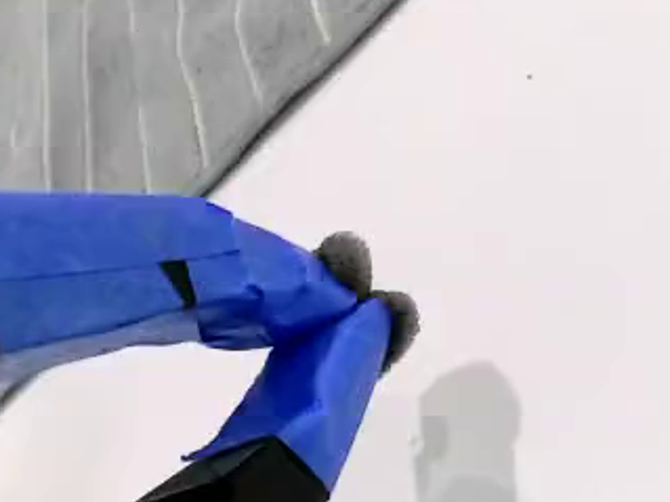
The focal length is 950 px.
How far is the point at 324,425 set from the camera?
4.29 inches

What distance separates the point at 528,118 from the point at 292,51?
8.8 cm

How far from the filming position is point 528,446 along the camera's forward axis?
147mm

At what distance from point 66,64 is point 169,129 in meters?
0.11

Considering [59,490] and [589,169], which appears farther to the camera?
[59,490]

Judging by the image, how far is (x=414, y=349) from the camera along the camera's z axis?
0.17 meters

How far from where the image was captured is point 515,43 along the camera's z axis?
0.17 m

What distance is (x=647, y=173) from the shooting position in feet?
0.47

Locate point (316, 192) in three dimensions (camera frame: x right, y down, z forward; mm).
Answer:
(-4, -13, 211)

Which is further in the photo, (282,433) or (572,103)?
(572,103)

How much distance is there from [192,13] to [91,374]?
11.0 cm

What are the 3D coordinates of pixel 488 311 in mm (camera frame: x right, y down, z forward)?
(26, 10, 161)

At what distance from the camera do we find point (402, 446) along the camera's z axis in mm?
169

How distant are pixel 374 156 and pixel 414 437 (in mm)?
62

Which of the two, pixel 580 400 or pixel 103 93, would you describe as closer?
pixel 580 400

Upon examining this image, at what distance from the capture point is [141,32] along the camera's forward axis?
31.9cm

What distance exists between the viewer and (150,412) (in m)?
0.24

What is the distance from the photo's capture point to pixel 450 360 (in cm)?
16.5

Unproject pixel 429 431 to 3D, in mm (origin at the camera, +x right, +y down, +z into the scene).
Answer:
(16, 31, 164)

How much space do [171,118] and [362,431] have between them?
0.14 metres

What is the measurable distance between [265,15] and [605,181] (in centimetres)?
13.3

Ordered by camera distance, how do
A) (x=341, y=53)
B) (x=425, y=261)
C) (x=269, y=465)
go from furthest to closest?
(x=341, y=53)
(x=425, y=261)
(x=269, y=465)

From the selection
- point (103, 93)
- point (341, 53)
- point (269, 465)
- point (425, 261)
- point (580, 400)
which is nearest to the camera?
point (269, 465)
